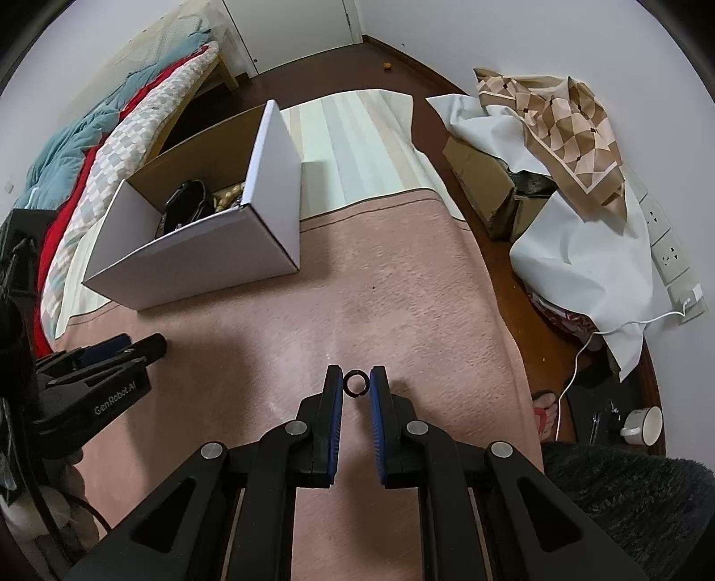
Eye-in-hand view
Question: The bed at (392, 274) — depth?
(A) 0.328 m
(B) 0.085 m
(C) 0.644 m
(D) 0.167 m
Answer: D

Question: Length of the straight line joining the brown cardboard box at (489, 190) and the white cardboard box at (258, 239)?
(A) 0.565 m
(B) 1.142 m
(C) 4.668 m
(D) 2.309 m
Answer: A

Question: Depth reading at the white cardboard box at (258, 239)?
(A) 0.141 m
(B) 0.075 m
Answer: A

